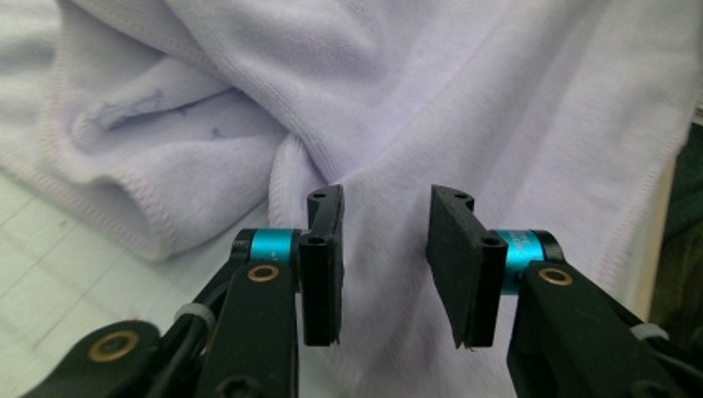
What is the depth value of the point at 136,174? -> Around 11.6 centimetres.
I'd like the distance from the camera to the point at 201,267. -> Around 13.2 centimetres.
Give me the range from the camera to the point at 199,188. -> Around 12.9 centimetres.
